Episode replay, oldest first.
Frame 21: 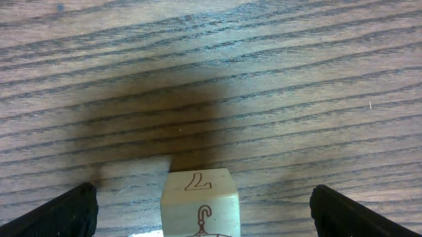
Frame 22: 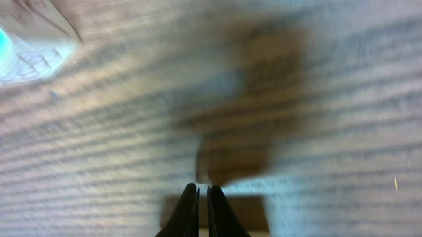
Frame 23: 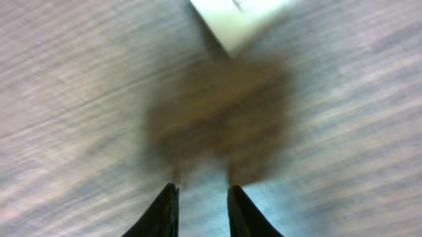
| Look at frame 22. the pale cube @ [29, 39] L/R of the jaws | Left. |
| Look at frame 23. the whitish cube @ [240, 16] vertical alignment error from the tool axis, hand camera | Up by 0.072 m. |
